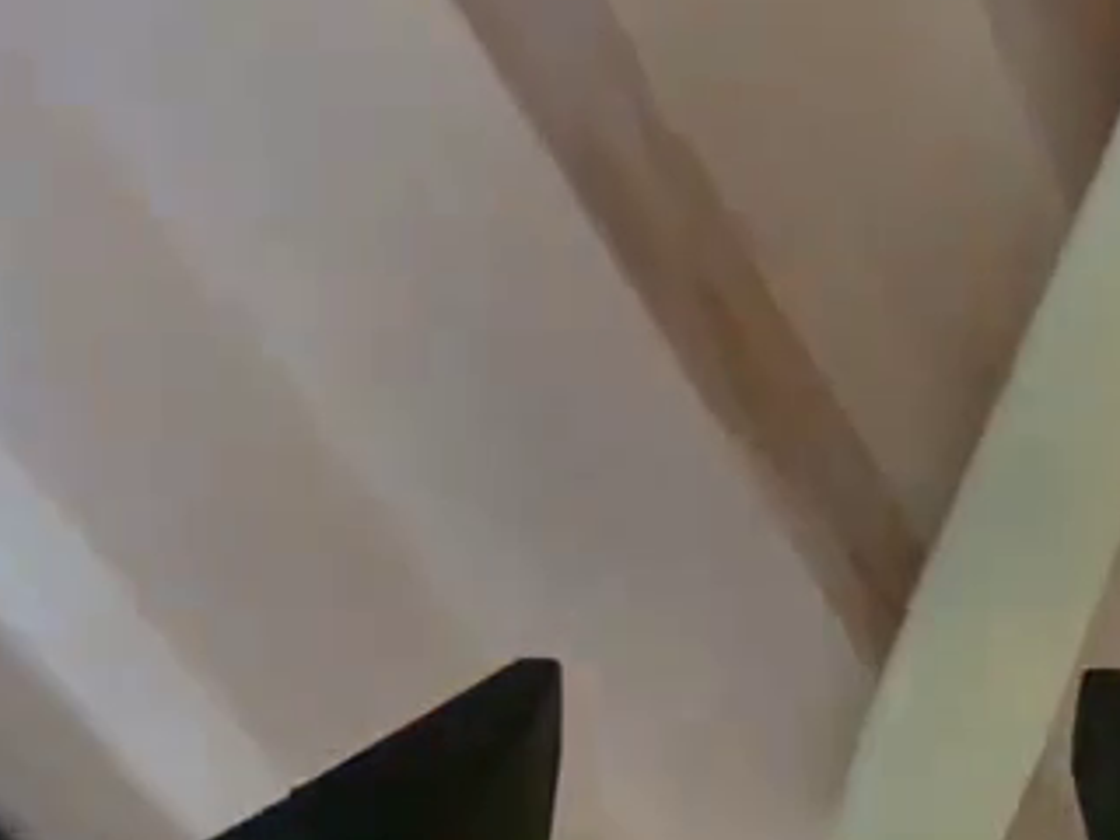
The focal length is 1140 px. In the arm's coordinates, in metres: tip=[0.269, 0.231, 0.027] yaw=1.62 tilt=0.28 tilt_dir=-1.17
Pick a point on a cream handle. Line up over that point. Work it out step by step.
Cream handle: at (1062, 481)
Spot straight below the gripper: (868, 582)
Error right in the picture ≈ 0.019 m
Error up in the picture ≈ 0.021 m
Picture right, in the arm's axes = (cos(yaw), sin(yaw)) = (cos(1.62), sin(1.62)) = (-0.049, 0.999)
Picture up, in the arm's axes = (-sin(yaw), cos(yaw)) = (-0.999, -0.049)
Move = error right * picture right + error up * picture up = 0.019 * (-0.049, 0.999) + 0.021 * (-0.999, -0.049) = (-0.022, 0.018) m
Goal = tip + move = (0.269, 0.231) + (-0.022, 0.018) = (0.247, 0.249) m
Length of the move = sqrt((-0.022)^2 + 0.018^2) = 0.028 m
Lined up before moving (within 0.02 m)? 0.028 >= 0.02, so no
